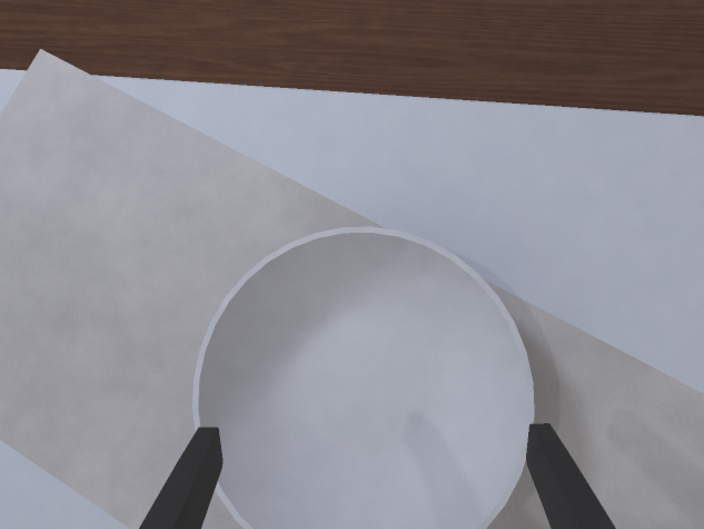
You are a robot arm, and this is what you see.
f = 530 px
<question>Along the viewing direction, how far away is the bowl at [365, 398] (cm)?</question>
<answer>29 centimeters</answer>
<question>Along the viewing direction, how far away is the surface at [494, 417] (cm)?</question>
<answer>26 centimeters</answer>
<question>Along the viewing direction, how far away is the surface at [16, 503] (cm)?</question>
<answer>32 centimeters</answer>
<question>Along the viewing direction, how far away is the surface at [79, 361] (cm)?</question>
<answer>32 centimeters</answer>
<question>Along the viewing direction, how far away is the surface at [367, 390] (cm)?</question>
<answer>29 centimeters</answer>
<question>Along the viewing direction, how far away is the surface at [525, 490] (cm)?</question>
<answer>28 centimeters</answer>
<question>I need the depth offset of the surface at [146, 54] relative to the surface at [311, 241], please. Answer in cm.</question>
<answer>89 centimeters</answer>
